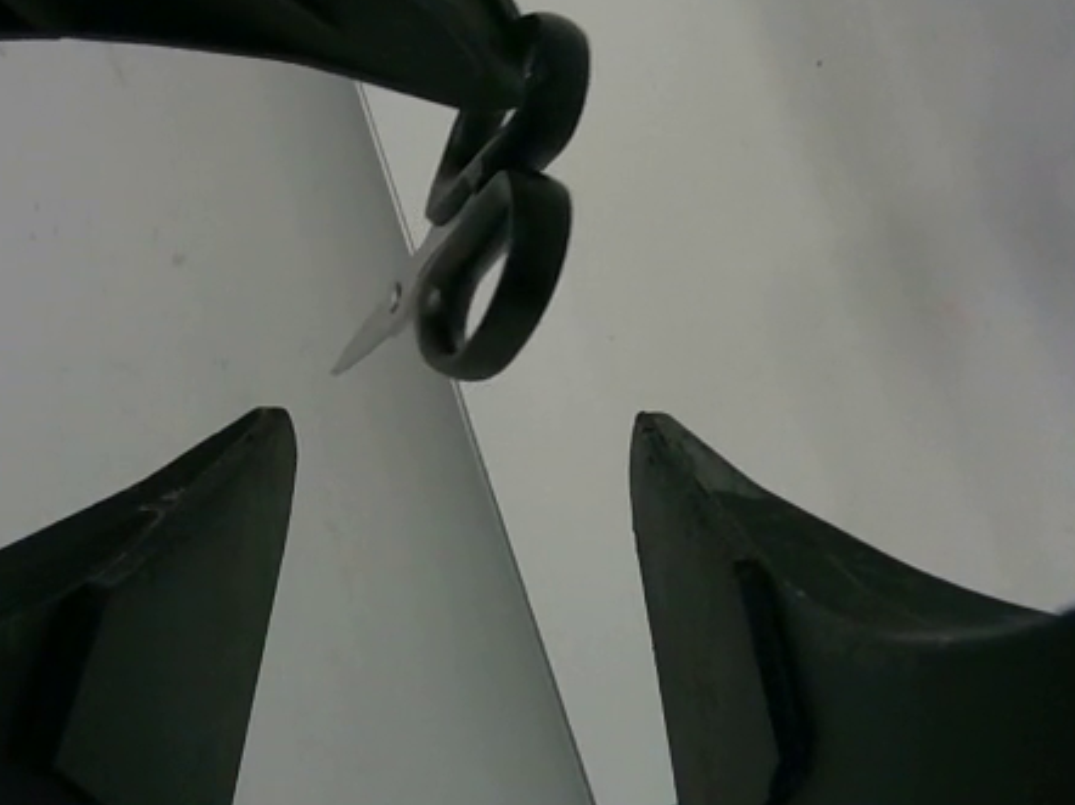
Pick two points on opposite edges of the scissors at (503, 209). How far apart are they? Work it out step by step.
Real size ~ 5.9 cm
Endpoints: (429, 360), (585, 44)
Size in the image = sqrt((585 - 429)**2 + (360 - 44)**2) = 352 px
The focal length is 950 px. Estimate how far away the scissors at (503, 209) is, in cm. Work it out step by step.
Distance from the camera = focal length * real size / size in the image = 950 * 5.9 / 352 = 15.9 cm
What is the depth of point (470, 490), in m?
0.680
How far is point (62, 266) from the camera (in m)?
0.612
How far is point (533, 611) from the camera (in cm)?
60.1
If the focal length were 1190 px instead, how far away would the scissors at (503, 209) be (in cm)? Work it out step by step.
Distance from the camera = focal length * real size / size in the image = 1190 * 5.9 / 352 = 19.9 cm
